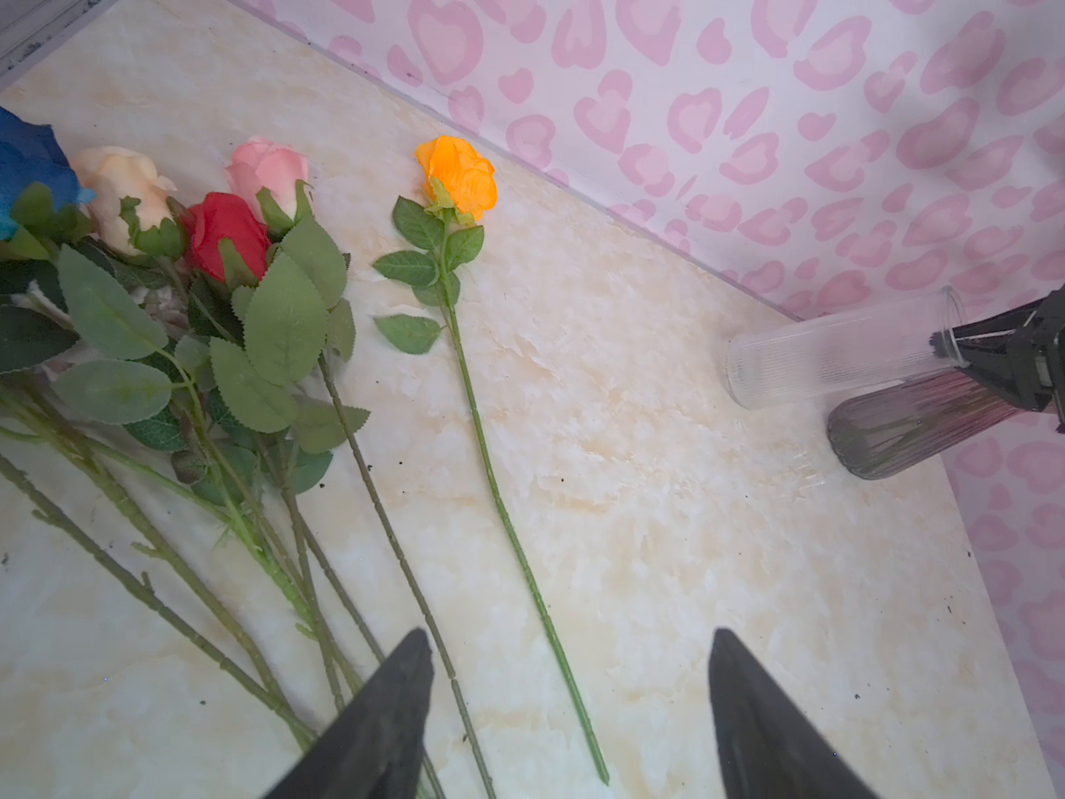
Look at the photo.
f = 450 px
- Does the pink rose at (266,164) appear somewhere other than right of the photo's centre?
- yes
- Which side of the orange rose at (457,170) is the inner side, facing the pink rose at (266,164), in the image, left or right?
- left
